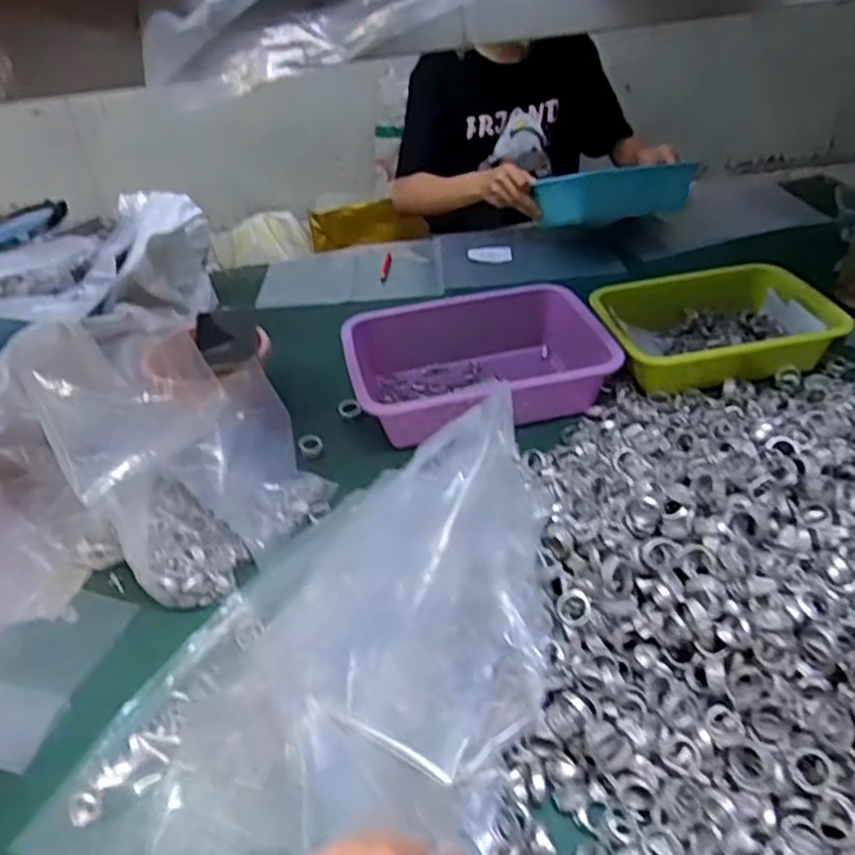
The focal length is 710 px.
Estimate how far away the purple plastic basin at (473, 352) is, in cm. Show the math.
Endpoints: (351, 386), (612, 336)
Physical size: about 33.7 cm
Size in the image = sqrt((612 - 351)^2 + (386 - 336)^2) = 266 px
Distance from the camera = focal length * physical size / size in the image = 710 * 33.7 / 266 = 90.0 cm
